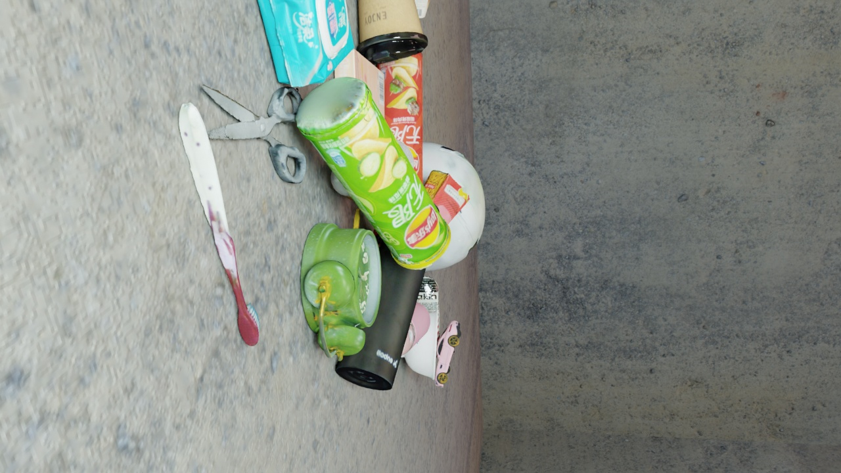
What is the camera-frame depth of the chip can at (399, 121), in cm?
88.2
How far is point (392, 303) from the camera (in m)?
0.702
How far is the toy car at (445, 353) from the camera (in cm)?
107.7
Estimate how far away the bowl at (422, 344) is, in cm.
102.7
